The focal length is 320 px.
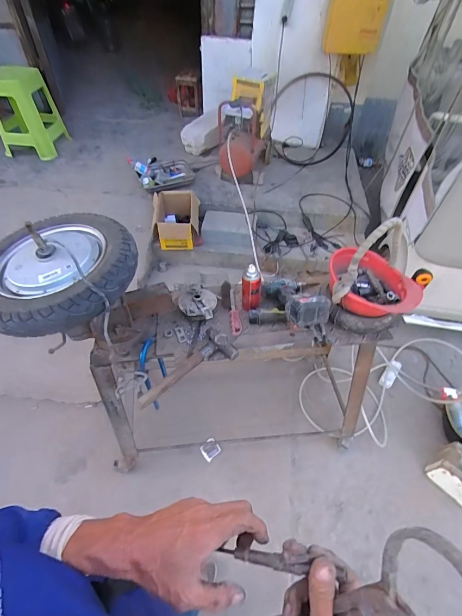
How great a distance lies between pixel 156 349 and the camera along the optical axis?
1025 millimetres

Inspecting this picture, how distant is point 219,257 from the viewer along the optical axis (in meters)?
2.144

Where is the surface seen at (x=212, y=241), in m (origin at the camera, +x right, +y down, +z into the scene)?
(-0.122, -0.434, 2.094)

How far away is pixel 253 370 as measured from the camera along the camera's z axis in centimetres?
189.6

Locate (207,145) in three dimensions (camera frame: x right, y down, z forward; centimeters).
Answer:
(-18.6, -128.2, 253.2)

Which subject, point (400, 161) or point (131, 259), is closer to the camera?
point (131, 259)

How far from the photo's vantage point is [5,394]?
5.836 feet

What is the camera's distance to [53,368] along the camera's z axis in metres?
1.806

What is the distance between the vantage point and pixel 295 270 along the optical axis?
2128mm

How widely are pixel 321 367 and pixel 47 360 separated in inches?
60.99

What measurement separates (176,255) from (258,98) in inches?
44.10

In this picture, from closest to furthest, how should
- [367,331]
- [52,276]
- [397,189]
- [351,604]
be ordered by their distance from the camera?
[351,604]
[52,276]
[367,331]
[397,189]

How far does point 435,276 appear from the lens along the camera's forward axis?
5.327 feet

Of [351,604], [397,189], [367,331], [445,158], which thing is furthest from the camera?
[397,189]

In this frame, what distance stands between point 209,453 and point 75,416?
29.86 inches

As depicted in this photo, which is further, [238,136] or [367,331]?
[238,136]

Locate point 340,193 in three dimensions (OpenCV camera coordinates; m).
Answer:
(0.785, -0.820, 2.303)

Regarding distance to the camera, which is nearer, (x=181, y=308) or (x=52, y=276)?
(x=52, y=276)

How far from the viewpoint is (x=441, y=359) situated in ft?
6.379

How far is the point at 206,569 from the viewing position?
1230 millimetres

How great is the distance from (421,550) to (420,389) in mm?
810

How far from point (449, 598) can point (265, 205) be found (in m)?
2.126

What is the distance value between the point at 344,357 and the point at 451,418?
23.38 inches
